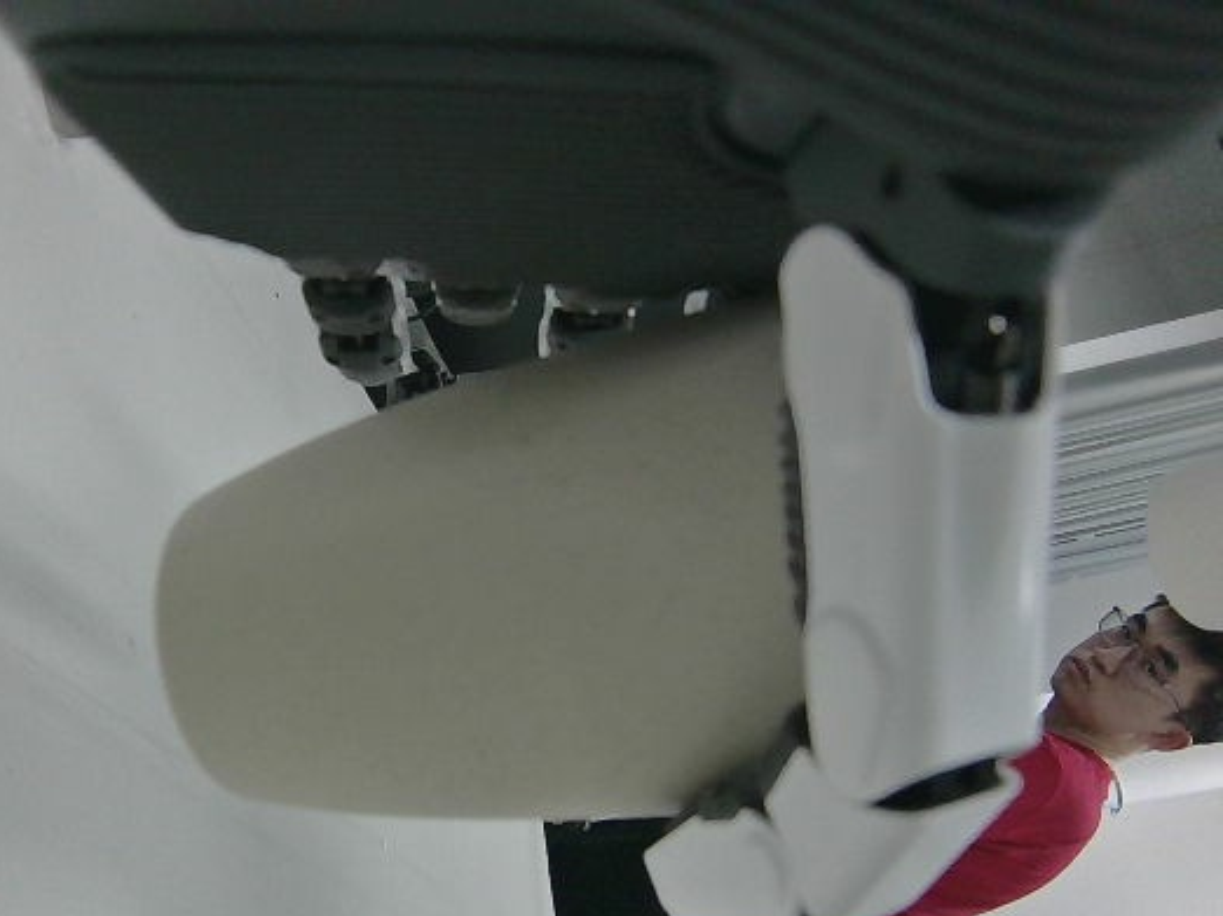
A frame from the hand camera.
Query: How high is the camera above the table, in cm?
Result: 21.5 cm
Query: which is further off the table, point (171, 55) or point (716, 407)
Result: Point (716, 407)
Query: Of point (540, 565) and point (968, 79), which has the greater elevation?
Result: Point (968, 79)
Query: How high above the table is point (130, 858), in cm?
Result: 0.0 cm
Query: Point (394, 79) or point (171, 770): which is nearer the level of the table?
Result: Point (171, 770)
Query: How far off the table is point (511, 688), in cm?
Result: 19.4 cm
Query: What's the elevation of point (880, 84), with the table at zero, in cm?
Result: 23.1 cm
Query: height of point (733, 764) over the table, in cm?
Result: 21.6 cm
